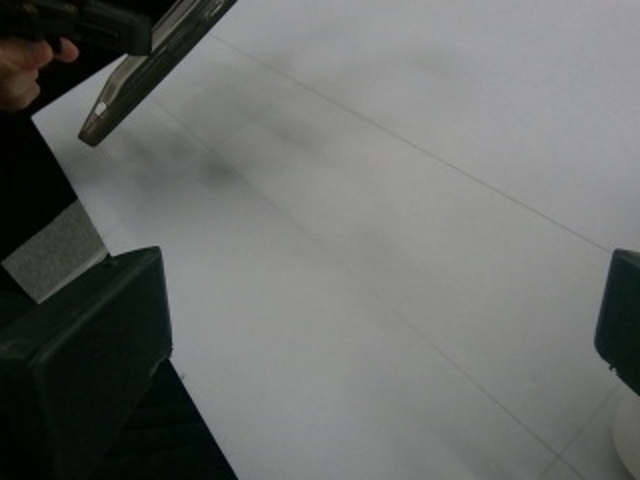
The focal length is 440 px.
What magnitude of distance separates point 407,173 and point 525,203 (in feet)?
0.241

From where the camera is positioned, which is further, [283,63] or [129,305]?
[283,63]

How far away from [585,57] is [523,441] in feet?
0.807

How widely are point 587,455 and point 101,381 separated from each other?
18.0 centimetres

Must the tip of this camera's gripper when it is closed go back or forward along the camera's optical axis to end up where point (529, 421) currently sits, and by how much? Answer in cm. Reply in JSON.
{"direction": "forward", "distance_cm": 6.6}

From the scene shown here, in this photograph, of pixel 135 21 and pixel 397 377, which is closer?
pixel 397 377

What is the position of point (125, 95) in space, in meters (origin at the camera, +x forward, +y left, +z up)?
(0.263, 0.116, 0.086)

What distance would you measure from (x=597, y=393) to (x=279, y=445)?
143mm

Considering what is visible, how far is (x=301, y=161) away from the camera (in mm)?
313

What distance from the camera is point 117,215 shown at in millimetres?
349

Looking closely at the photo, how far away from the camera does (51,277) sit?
141.0 cm

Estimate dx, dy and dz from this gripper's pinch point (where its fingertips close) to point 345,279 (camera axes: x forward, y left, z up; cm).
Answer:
(13.5, 0.0, -1.6)

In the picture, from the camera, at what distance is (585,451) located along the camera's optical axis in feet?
0.543

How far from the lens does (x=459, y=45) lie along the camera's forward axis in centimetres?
32.6

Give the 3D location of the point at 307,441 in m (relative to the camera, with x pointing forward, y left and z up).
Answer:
(0.205, 0.006, -0.095)

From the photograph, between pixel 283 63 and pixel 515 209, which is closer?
pixel 515 209

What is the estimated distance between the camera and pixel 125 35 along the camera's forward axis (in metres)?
0.287

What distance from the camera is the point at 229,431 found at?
0.723ft

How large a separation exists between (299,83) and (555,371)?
289 millimetres

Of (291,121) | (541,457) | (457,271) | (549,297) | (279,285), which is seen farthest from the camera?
(291,121)

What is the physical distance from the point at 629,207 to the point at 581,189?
2.4cm

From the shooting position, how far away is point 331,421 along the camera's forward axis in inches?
8.12

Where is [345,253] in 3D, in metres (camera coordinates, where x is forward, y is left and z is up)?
(0.256, -0.015, -0.008)

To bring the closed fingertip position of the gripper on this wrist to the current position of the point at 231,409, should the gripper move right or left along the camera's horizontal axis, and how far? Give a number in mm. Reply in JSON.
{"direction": "left", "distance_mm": 60}

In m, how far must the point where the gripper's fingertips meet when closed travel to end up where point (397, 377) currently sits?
0.114

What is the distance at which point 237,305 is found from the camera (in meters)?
0.262

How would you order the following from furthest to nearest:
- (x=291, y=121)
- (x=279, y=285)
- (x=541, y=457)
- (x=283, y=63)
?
(x=283, y=63)
(x=291, y=121)
(x=279, y=285)
(x=541, y=457)
